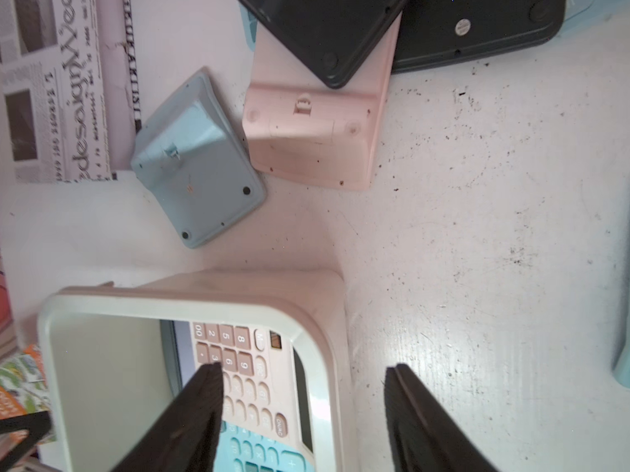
Q: Tell me the along-axis distance from the gripper's tips to the pink calculator at (244, 361). In metres, please.
A: 0.100 metres
Q: Say the move that gets the fingers lined up with the blue calculator at (198, 163). In metres, please.
A: 0.116 metres to the left and 0.009 metres up
Q: left or right to line up w/ the pink calculator at (244, 361)?
A: left
Q: Give the along-axis distance from the fingertip plane to the blue calculator at (198, 163). In metres, please.
A: 0.219 metres
